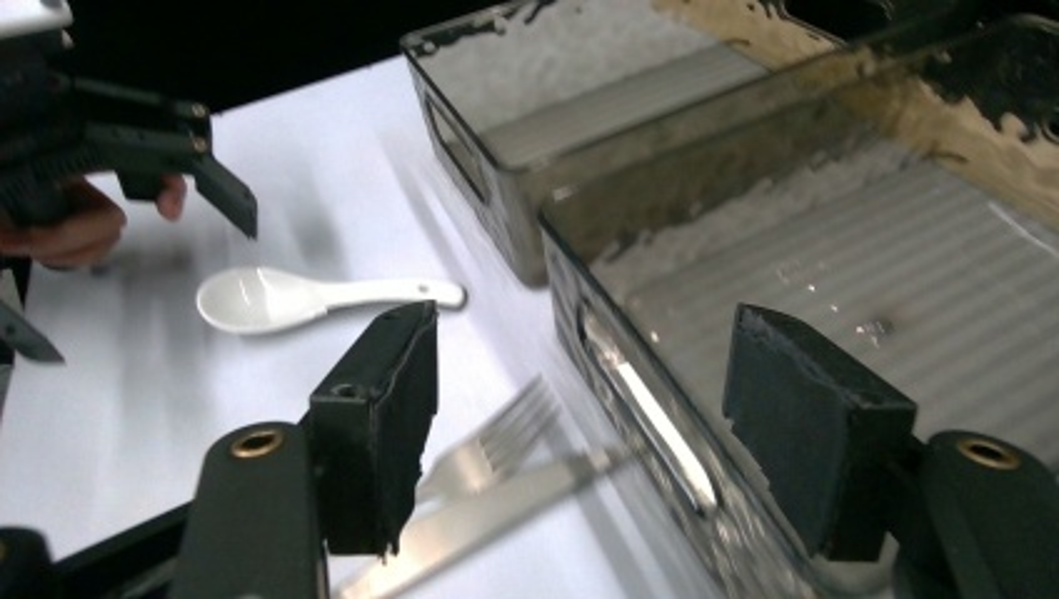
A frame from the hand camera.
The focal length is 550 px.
**Question:** Which side of the white ceramic spoon at pixel 256,300, right or left from the camera's view, is farther from the steel fork at pixel 483,460 for a hand to reach in?
(A) right
(B) left
**Answer:** (B) left

**Question:** Would a leftward swipe starting at the steel fork at pixel 483,460, as seen by the camera, head toward the white ceramic spoon at pixel 256,300?
(A) no
(B) yes
**Answer:** (B) yes

